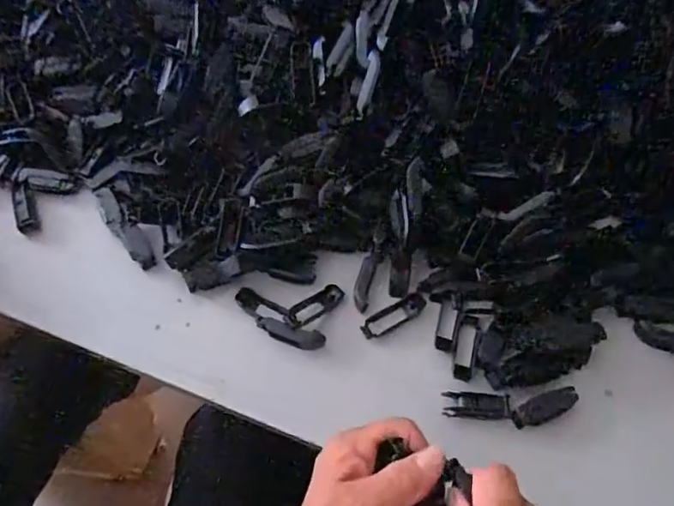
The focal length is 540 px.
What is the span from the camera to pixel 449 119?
43.7cm

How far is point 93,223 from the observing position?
480 millimetres

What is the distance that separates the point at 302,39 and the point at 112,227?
229 millimetres

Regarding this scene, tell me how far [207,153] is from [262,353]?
0.581ft

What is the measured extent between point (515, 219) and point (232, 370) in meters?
0.255

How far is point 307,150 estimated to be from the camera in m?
0.446

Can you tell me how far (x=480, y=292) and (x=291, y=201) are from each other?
6.67 inches

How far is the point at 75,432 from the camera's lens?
64.6cm

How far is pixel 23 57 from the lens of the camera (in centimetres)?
52.9

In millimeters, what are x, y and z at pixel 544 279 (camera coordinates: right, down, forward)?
(163, 21, 426)

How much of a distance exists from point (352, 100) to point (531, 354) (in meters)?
0.240

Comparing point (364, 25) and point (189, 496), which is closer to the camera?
point (364, 25)

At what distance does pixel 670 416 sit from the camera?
39.7 cm

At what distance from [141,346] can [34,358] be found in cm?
26.6

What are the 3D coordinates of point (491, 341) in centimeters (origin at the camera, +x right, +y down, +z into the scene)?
(11.8, 6.8, 41.3)

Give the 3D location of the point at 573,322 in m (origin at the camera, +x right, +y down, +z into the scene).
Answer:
(0.178, 0.053, 0.408)

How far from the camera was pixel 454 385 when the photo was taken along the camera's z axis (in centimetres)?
40.3

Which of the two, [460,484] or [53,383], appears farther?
[53,383]

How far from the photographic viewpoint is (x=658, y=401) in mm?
403

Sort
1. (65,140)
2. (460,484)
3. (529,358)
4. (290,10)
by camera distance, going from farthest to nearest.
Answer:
(65,140), (290,10), (529,358), (460,484)

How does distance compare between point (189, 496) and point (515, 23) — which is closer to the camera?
point (515, 23)

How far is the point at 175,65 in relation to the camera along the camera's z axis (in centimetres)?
47.3

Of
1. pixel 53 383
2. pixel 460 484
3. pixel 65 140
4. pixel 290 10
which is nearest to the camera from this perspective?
pixel 460 484
